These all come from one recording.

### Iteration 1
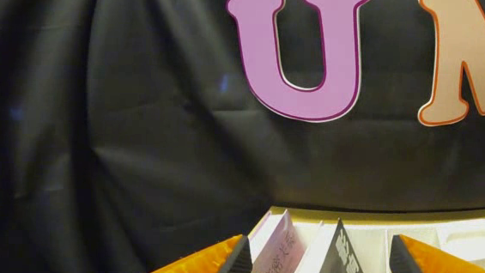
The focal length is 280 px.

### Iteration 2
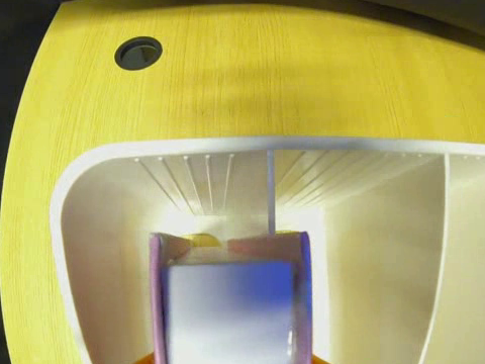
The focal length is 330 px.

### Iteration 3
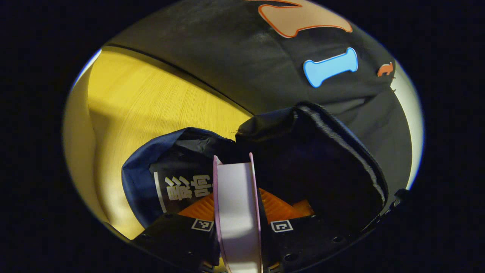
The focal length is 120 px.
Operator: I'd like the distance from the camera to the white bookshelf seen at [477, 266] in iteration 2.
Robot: 0.195 m
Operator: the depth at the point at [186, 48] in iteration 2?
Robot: 0.340 m
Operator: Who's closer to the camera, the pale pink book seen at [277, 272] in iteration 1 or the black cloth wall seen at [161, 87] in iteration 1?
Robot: the pale pink book
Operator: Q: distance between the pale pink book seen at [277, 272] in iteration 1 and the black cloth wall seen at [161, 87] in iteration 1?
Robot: 0.518 m
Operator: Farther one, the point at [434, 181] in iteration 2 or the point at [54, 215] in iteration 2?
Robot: the point at [434, 181] in iteration 2
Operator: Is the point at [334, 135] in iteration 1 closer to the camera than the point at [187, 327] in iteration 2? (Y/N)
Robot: N
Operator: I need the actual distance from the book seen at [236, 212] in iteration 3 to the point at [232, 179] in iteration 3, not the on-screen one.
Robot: 0.034 m
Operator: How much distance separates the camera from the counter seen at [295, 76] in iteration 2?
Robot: 0.346 m
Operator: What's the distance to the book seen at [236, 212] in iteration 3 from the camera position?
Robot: 0.082 m
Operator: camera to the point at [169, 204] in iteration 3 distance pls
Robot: 0.154 m
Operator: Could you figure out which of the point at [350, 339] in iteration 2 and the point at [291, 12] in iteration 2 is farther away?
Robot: the point at [291, 12] in iteration 2
